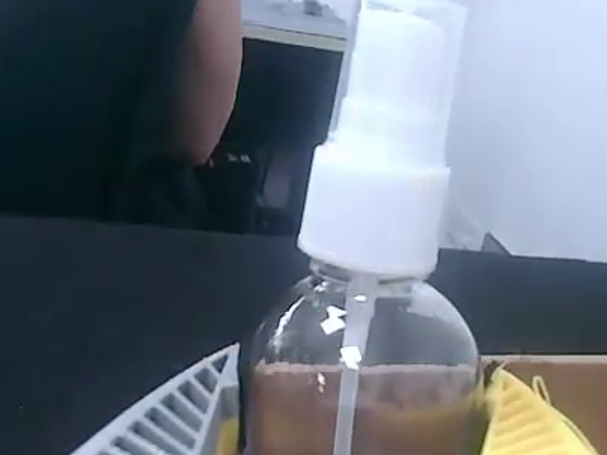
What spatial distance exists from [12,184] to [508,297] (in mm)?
429

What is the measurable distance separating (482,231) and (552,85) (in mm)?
308

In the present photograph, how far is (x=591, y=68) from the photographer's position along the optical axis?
101.2 centimetres

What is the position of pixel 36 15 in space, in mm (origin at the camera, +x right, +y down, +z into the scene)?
(-201, -160, 524)

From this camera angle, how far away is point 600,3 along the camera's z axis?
1.01m

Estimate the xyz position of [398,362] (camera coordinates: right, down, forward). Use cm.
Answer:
(1.5, 2.1, 10.5)

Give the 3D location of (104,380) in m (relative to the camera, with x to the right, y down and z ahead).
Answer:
(-0.078, 0.060, 0.270)

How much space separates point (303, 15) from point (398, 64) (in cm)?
148.5

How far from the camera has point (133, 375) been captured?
274 millimetres

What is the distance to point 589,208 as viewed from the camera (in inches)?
39.15

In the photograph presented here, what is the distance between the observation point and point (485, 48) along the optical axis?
4.334 feet

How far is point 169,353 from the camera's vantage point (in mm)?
292

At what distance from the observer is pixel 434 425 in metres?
0.10

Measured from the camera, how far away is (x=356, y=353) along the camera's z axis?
0.10 m

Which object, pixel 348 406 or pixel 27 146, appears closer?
pixel 348 406

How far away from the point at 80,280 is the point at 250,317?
0.08m

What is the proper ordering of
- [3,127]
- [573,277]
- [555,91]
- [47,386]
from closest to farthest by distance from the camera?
[47,386] → [573,277] → [3,127] → [555,91]

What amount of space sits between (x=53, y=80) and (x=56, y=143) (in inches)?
2.28

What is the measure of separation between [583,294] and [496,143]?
0.88 metres

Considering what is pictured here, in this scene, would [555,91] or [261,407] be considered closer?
[261,407]

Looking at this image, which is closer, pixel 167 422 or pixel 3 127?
pixel 167 422

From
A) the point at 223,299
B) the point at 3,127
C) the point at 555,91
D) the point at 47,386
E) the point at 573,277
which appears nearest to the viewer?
the point at 47,386

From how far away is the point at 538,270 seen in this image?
440mm
